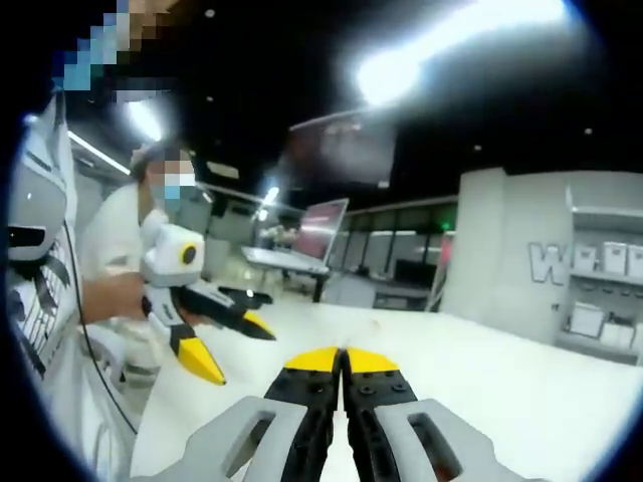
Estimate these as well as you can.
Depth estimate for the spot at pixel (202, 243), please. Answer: 21.5cm
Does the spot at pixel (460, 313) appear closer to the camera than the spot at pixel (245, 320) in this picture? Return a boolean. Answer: false
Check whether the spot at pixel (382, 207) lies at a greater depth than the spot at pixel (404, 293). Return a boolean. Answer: true
